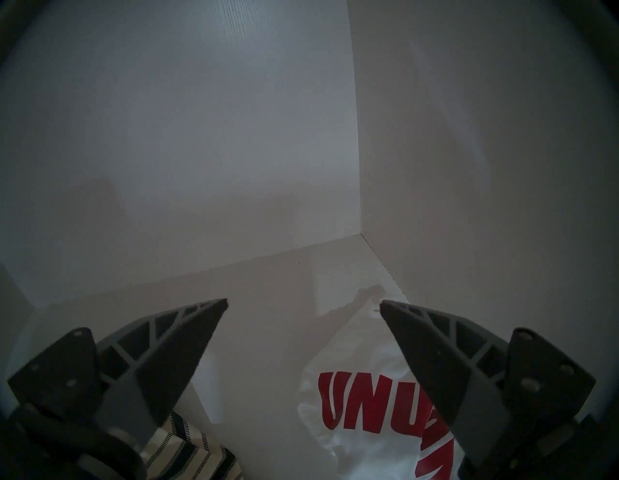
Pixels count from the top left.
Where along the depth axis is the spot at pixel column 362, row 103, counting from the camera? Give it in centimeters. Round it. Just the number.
37
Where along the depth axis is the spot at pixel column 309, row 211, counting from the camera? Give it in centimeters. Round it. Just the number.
50
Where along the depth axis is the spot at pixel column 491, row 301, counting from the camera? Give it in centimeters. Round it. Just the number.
21
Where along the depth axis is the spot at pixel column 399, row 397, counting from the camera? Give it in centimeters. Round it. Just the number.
20
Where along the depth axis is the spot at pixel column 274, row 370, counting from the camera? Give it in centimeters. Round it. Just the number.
32
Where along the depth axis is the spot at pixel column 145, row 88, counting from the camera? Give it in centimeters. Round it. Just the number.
32
